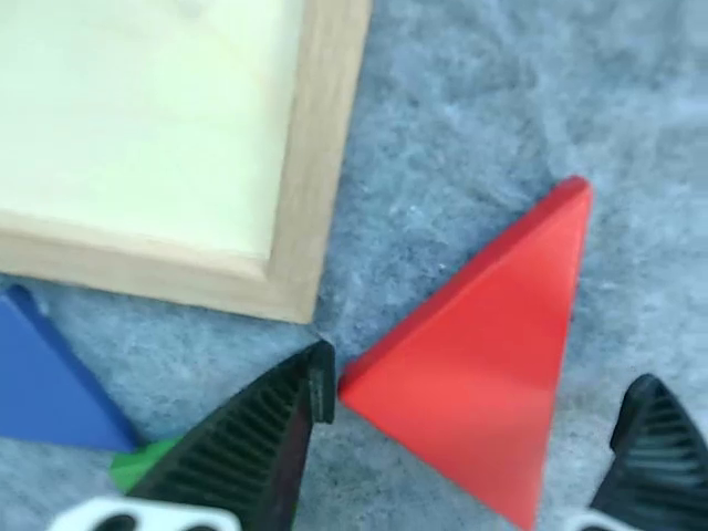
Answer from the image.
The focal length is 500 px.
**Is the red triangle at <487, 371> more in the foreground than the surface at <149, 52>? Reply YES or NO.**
NO.

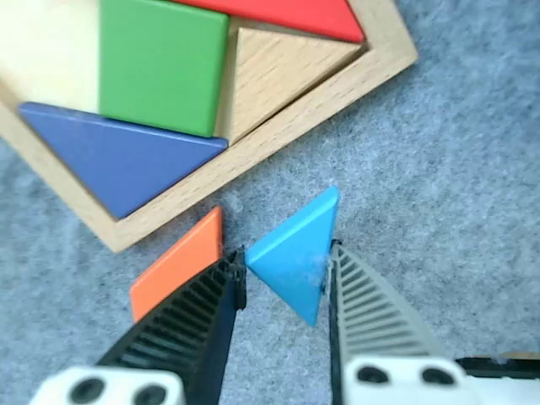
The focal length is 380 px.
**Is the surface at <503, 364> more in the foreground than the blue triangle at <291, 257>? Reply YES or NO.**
NO.

